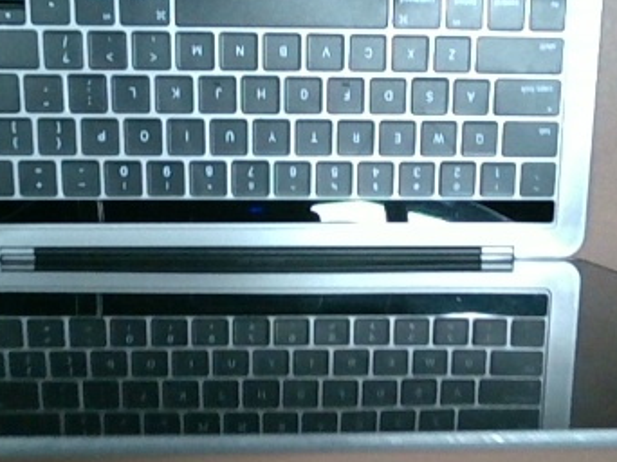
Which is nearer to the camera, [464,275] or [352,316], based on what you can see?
[352,316]

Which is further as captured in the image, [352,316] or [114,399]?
[352,316]

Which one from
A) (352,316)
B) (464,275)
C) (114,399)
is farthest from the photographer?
(464,275)

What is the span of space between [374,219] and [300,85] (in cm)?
6.8

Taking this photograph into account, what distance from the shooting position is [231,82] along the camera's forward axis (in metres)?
0.31

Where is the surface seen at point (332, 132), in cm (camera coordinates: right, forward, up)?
(1.1, 31.4, 4.3)

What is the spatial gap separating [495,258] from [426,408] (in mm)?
125

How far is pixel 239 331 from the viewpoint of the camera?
292 millimetres

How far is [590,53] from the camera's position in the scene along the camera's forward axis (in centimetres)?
31.7

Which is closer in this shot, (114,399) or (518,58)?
(114,399)

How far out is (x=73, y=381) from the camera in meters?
0.25

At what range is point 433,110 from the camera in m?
0.32

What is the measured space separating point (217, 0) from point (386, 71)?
0.260ft

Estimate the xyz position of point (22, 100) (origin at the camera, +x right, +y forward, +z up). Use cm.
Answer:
(-12.4, 30.2, 5.7)

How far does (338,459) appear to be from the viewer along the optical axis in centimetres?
34.0

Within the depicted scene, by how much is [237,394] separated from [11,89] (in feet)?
0.54

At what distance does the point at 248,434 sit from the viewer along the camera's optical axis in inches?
8.94

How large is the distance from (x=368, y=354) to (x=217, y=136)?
0.382 ft

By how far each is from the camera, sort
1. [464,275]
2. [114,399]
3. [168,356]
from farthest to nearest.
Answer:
[464,275] → [168,356] → [114,399]

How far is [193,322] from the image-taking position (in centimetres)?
29.4

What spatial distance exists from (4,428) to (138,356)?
8.2cm

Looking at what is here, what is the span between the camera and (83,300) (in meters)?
0.30

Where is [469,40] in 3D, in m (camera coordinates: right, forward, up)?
(0.071, 0.313, 0.084)
